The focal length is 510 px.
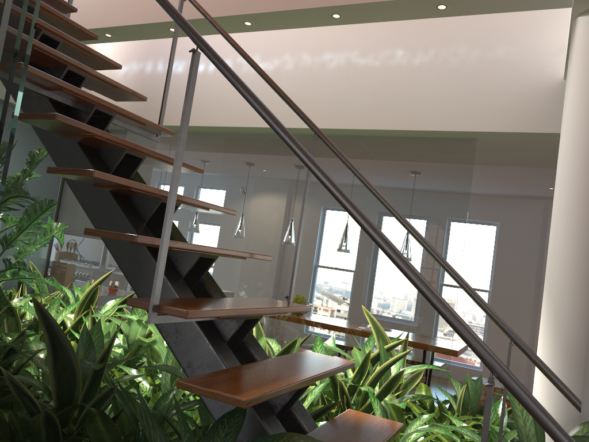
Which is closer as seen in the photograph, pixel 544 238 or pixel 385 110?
pixel 385 110

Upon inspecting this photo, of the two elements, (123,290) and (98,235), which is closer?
(98,235)

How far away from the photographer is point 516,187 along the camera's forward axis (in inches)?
224

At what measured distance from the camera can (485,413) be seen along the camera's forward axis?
0.92 metres

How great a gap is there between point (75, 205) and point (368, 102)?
9.27 ft

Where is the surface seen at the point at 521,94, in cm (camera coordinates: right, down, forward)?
(132, -74, 296)

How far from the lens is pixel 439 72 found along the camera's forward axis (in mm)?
3186

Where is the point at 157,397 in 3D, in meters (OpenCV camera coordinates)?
(-0.67, 0.86, 2.50)

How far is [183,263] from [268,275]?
2016mm

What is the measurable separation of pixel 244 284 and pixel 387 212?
1.18 meters

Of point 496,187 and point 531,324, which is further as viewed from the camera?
point 531,324

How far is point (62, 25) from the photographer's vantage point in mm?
2494

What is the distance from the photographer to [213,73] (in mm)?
3944

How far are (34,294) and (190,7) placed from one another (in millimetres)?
1958

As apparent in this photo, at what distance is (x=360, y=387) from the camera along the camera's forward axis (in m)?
2.39

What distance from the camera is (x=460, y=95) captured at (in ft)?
10.2

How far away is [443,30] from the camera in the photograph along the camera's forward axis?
10.5ft

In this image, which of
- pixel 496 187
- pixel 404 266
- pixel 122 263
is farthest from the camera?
pixel 496 187

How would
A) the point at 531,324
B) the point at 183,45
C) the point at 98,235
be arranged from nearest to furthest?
the point at 98,235, the point at 183,45, the point at 531,324

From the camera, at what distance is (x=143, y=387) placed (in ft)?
7.42

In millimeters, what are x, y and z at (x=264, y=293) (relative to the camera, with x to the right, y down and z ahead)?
(-217, 523, 3666)

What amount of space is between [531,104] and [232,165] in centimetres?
211

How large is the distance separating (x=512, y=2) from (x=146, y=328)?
8.04 ft
